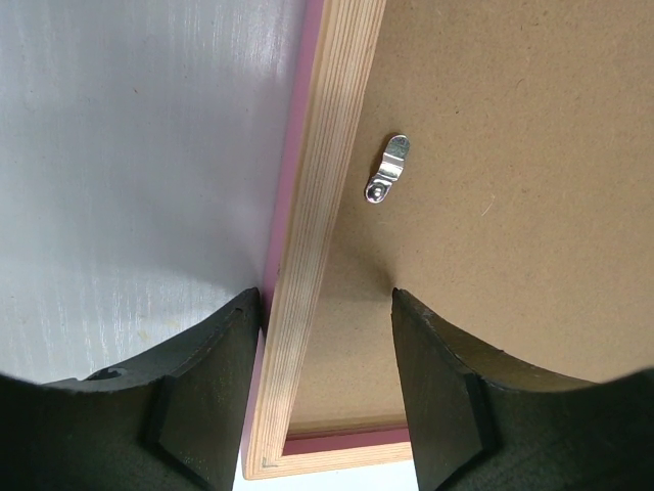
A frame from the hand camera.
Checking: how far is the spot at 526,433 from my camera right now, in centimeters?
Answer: 5.2 cm
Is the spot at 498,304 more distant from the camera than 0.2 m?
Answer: No
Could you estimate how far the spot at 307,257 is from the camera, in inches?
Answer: 4.9 in
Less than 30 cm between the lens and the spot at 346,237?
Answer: Yes
